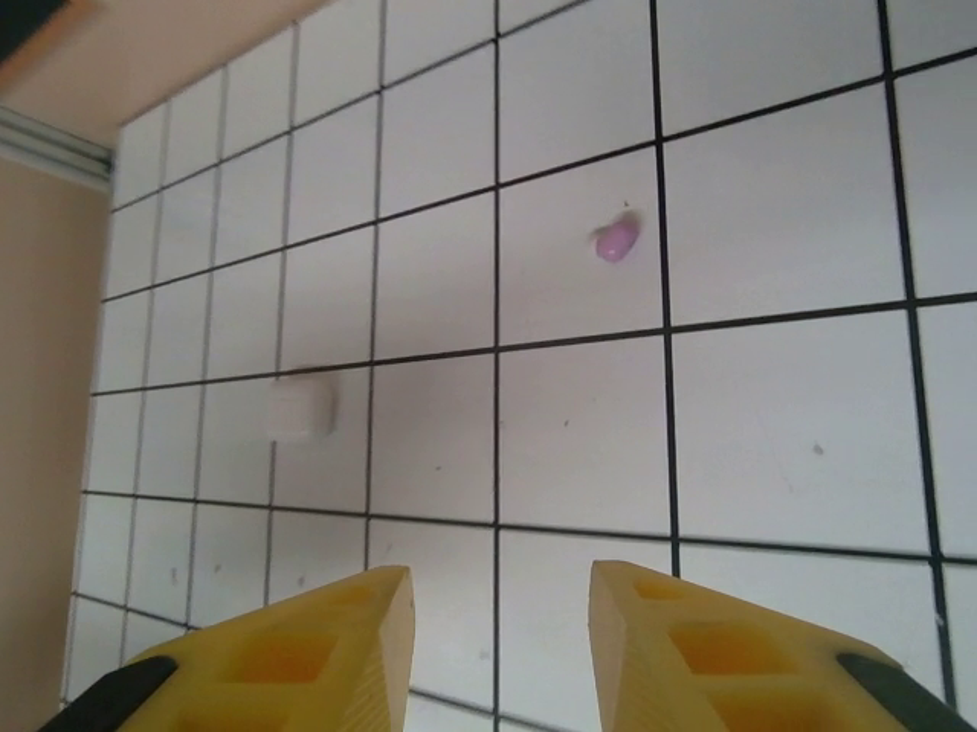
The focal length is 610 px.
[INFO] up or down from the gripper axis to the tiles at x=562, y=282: down
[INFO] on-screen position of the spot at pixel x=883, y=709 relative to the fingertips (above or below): below
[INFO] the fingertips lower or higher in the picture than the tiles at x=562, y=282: lower
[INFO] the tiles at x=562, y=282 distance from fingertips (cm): 25.6
